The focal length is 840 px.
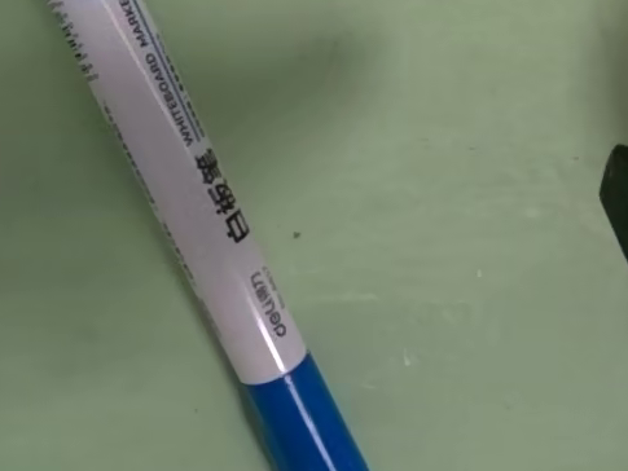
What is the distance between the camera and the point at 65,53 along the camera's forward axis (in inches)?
6.27

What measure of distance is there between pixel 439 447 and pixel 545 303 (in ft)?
0.13

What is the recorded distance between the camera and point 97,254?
0.17m

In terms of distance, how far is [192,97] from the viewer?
168mm

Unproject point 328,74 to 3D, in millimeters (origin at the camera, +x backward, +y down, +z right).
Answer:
(-174, -34, 3)

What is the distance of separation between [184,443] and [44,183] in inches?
2.53

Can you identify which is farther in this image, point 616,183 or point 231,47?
point 231,47

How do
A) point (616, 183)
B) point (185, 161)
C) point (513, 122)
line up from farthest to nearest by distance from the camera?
point (513, 122)
point (185, 161)
point (616, 183)

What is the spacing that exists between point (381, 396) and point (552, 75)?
8.0cm

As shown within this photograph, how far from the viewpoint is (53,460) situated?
17.6 cm

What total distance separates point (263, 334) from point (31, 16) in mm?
78

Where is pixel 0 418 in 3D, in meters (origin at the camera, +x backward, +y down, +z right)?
(-0.171, 0.038, -0.066)

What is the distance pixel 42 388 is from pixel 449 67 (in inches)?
4.32

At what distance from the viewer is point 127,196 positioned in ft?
0.55

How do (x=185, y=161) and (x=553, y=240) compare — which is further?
(x=553, y=240)

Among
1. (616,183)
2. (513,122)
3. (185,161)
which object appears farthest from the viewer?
(513,122)

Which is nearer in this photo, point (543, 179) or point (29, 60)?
point (29, 60)

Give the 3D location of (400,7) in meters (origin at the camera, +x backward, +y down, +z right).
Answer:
(-0.175, -0.048, 0.018)

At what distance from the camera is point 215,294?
0.543 ft

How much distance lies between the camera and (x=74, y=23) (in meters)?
0.15

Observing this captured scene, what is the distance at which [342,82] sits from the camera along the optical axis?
0.17 meters

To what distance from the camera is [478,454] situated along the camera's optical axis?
0.20 meters

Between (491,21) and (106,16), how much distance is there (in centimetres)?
8.2
